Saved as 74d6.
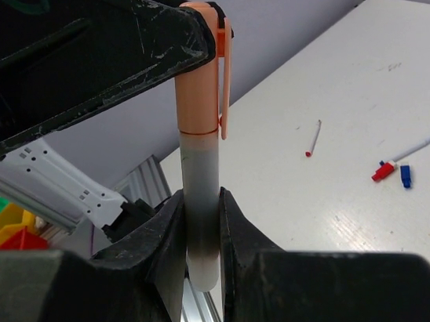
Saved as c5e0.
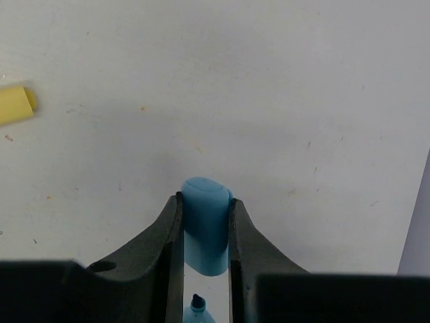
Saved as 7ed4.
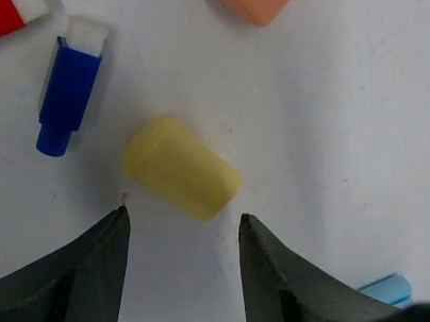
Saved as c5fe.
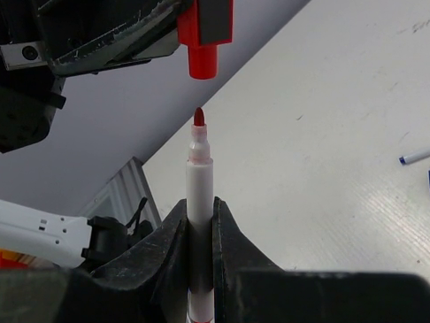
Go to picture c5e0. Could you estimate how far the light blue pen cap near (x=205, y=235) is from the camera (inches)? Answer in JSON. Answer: {"estimate_in": 5.4}
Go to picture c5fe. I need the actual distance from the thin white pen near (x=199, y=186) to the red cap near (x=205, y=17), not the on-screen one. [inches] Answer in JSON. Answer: {"estimate_in": 2.0}
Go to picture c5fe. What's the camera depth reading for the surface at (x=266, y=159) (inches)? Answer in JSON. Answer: {"estimate_in": 22.5}
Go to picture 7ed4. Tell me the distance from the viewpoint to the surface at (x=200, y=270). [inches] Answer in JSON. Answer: {"estimate_in": 7.3}
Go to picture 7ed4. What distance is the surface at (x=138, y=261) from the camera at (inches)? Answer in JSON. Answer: {"estimate_in": 6.7}
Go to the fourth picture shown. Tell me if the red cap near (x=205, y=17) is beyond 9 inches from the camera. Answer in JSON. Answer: {"estimate": false}
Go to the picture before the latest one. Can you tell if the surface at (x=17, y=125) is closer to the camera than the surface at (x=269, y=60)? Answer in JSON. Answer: {"estimate": true}
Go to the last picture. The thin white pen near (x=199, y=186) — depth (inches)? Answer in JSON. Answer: {"estimate_in": 4.5}
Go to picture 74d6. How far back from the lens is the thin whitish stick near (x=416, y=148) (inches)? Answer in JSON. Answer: {"estimate_in": 18.6}
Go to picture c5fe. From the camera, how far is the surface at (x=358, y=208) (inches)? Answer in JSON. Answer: {"estimate_in": 17.3}
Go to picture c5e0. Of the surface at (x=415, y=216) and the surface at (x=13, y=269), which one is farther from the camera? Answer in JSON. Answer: {"estimate": "surface at (x=415, y=216)"}
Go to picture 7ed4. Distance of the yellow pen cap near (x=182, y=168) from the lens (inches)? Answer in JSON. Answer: {"estimate_in": 5.3}
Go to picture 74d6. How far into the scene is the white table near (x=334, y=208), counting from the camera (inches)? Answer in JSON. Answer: {"estimate_in": 19.3}
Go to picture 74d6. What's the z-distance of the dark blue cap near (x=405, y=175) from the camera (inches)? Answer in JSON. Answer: {"estimate_in": 17.6}
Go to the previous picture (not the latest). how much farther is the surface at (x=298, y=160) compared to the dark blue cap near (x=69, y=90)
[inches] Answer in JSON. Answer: {"estimate_in": 2.4}
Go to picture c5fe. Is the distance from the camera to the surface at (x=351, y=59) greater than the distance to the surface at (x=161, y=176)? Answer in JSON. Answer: {"estimate": false}
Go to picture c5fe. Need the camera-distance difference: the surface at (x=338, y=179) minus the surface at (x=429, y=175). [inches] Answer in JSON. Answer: {"estimate_in": 3.2}
